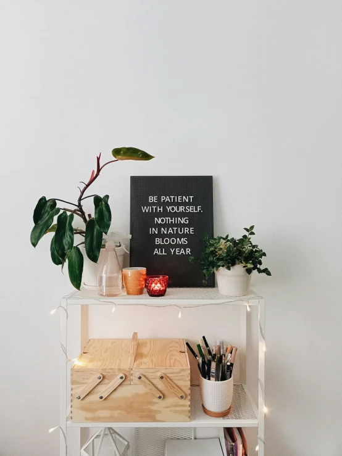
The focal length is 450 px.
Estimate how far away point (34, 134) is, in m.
1.758
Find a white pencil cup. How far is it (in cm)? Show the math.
Location: (216, 397)
Opposite edges: (213, 381), (220, 417)
Size in pixels = √((220 − 213)² + (417 − 381)²) = 37 px
Actual size ≈ 12.0 cm
Depth = focal length × actual size ÷ size in pixels = 450 × 12.0 ÷ 37 = 145.9 cm
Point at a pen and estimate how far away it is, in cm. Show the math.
Location: (194, 355)
Opposite edges: (187, 342), (201, 374)
Size in pixels = √((201 − 187)² + (374 − 342)²) = 35 px
Actual size ≈ 12.3 cm
Depth = focal length × actual size ÷ size in pixels = 450 × 12.3 ÷ 35 = 158.1 cm
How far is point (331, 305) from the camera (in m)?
1.751
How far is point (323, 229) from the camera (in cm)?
175.5
